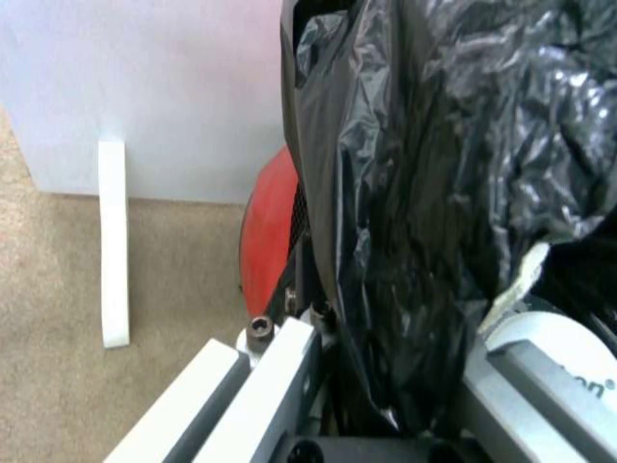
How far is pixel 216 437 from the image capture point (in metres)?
0.061

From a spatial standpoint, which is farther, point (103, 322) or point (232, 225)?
point (232, 225)

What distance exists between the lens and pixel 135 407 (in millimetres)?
348

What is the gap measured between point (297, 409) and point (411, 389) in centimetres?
2.8

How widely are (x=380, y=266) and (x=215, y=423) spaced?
4.6 cm

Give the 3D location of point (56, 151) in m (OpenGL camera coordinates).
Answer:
(-0.265, 0.064, -0.328)

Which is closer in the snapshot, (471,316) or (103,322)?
(471,316)

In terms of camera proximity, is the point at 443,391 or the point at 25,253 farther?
the point at 25,253

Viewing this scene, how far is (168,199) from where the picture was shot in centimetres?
42.6

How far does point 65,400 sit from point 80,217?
0.530 feet

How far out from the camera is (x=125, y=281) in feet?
1.130

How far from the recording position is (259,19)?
0.265m

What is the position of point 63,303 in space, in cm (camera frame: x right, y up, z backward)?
(-27.5, -6.1, -35.0)

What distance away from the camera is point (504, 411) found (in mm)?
65

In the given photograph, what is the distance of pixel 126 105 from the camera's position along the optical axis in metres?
0.305

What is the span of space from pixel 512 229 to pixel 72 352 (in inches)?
16.56

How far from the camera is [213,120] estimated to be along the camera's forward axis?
0.340 metres

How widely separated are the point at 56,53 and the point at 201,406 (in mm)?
301

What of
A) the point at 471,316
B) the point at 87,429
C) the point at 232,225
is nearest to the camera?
the point at 471,316

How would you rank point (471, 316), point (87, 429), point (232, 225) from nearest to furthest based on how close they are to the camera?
point (471, 316) < point (87, 429) < point (232, 225)

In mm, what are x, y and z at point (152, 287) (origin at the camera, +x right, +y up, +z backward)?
(-199, -53, -399)

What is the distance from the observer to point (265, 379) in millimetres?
73
